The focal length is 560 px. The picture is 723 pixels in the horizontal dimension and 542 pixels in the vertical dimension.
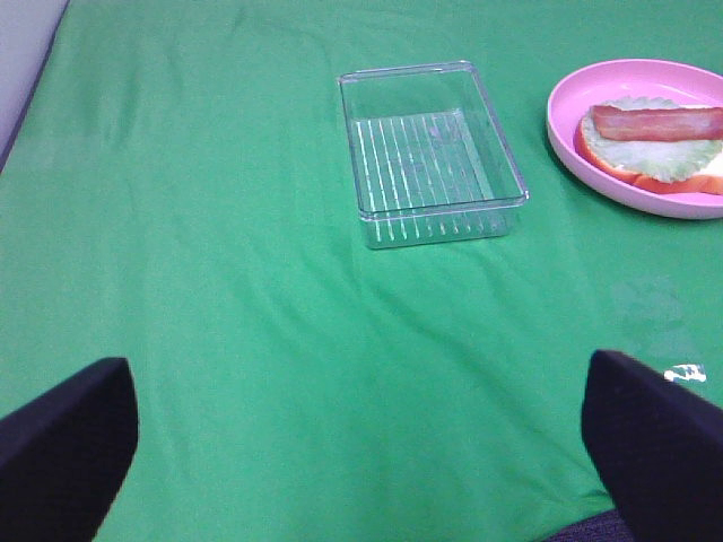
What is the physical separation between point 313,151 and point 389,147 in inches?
2.91

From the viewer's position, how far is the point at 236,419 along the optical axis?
0.373 meters

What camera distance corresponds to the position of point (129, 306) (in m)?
0.432

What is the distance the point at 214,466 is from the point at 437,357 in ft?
0.542

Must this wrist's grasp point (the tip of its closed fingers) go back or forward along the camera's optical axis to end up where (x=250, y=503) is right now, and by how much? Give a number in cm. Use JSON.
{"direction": "forward", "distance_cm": 21.9}

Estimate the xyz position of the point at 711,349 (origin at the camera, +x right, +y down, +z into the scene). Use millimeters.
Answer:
(248, 73, 397)

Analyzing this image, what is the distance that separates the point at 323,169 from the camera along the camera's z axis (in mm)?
525

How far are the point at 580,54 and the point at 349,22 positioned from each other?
0.900ft

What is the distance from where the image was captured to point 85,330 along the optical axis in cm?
42.0

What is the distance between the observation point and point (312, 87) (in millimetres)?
609

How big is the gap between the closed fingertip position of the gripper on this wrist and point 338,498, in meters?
0.251

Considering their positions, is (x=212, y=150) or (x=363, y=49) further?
(x=363, y=49)

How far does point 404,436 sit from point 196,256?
22.4 centimetres

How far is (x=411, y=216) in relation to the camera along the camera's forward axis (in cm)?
43.4

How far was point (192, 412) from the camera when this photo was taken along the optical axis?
14.84 inches

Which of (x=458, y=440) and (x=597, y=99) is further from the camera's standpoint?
(x=597, y=99)

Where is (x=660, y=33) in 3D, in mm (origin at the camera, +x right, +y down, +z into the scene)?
(351, -249, 657)

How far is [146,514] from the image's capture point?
0.338m

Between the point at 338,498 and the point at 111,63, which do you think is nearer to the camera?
the point at 338,498

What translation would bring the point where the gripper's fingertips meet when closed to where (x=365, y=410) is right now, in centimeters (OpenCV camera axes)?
(0.4, 7.8, 25.4)

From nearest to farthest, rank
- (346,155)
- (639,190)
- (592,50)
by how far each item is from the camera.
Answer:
1. (639,190)
2. (346,155)
3. (592,50)

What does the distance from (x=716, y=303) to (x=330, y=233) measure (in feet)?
0.991

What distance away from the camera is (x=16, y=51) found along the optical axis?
604 millimetres

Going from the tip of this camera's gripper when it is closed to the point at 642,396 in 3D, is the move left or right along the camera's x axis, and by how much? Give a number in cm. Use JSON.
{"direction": "right", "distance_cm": 5.0}

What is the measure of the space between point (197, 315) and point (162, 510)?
0.138 meters

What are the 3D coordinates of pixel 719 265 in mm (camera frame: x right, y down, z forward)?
(283, 15, 443)

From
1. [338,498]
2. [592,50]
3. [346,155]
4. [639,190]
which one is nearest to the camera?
[338,498]
